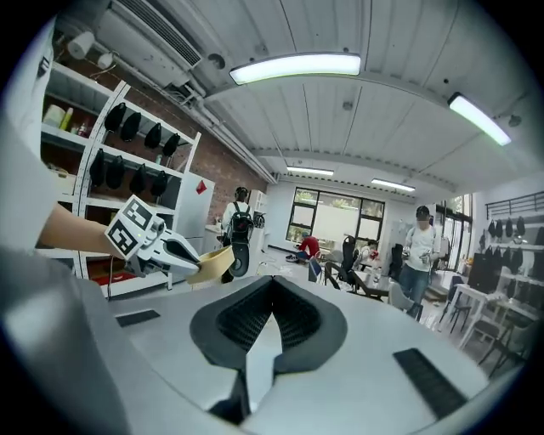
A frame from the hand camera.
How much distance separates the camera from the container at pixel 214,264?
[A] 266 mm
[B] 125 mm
[A] 266 mm
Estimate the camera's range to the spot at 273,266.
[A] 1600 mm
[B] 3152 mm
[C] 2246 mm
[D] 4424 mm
[B] 3152 mm
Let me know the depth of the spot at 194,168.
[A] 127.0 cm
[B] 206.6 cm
[B] 206.6 cm
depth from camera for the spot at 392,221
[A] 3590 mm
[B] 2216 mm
[A] 3590 mm
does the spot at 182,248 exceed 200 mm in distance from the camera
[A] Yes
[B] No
[A] Yes
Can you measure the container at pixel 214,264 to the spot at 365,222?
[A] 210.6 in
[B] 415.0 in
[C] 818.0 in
[A] 210.6 in
